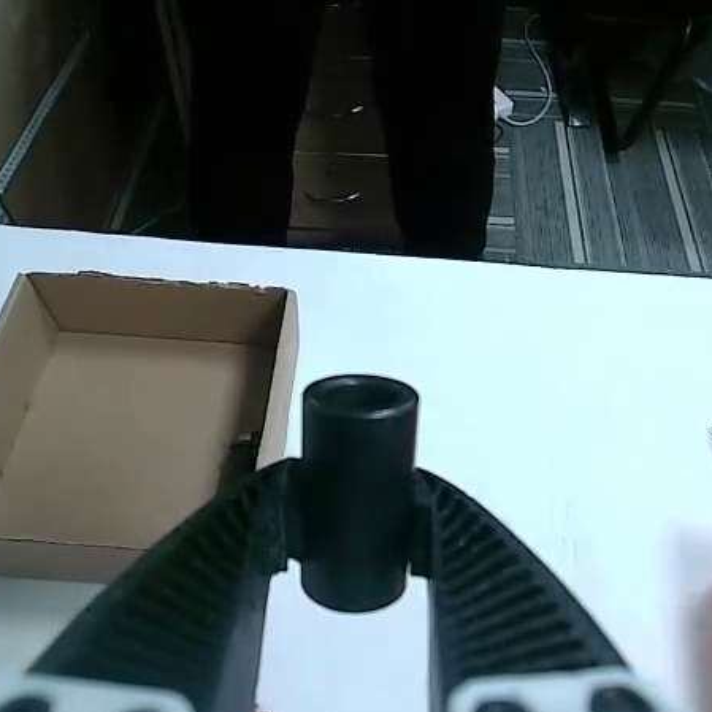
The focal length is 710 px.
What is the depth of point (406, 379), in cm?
41.0
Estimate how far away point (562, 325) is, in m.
0.435
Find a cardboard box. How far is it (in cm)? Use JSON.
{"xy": [95, 558], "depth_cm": 31.3}
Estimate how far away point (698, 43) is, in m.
1.670
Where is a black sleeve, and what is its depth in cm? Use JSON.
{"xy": [360, 460], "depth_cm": 13.1}
